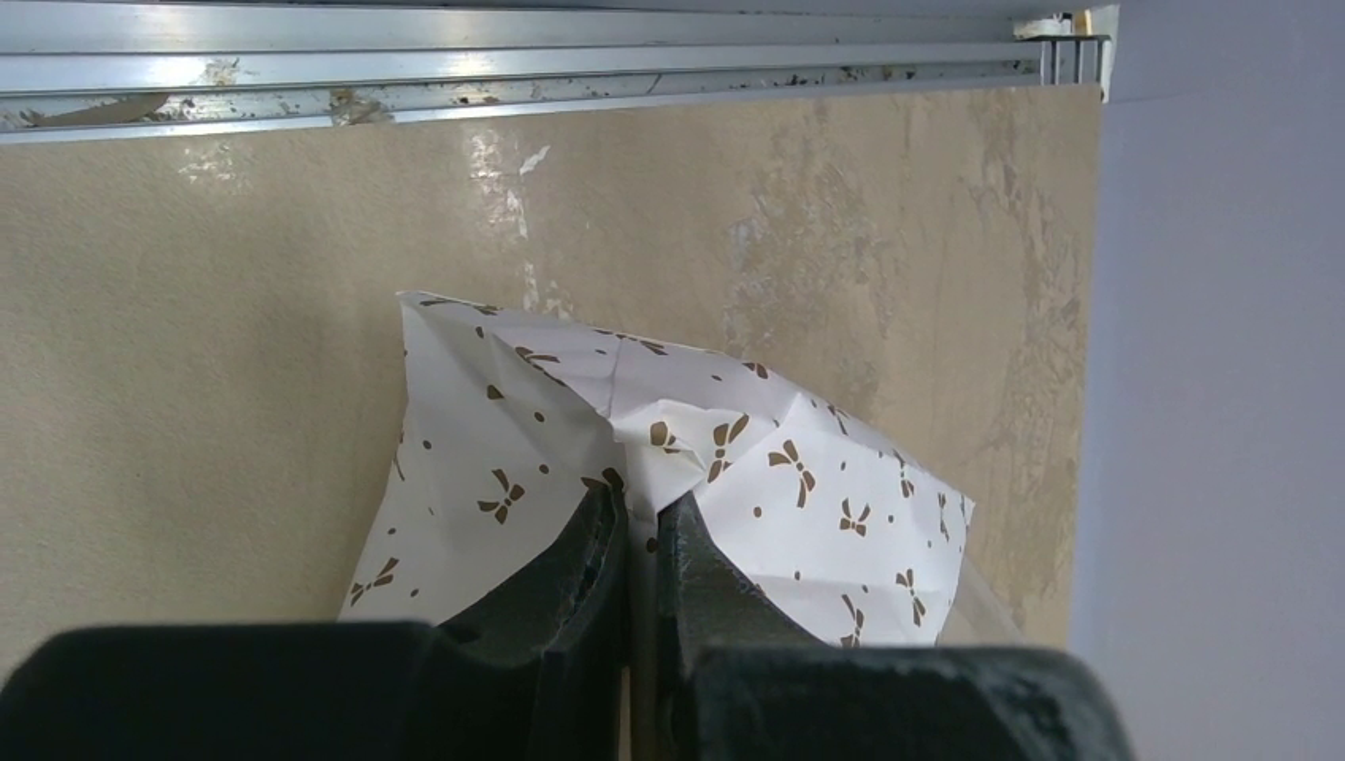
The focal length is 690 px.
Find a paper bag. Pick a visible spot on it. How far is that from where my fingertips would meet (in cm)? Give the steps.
Where the fingertips would meet: pixel (648, 498), depth: about 14.8 cm
Paper bag: pixel (557, 405), depth: about 15.2 cm
Forward = object depth - fingertip depth = 15.2 - 14.8 = 0.4 cm
Right of the fingertips: about -2.0 cm
Down from the fingertips: about -2.0 cm
Straight-line distance = sqrt(forward^2 + right^2 + down^2) = sqrt(0.4^2 + (-2.0)^2 + (-2.0)^2) = 2.9 cm
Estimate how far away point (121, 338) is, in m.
0.191
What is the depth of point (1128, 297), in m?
0.495
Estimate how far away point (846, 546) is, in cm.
19.3
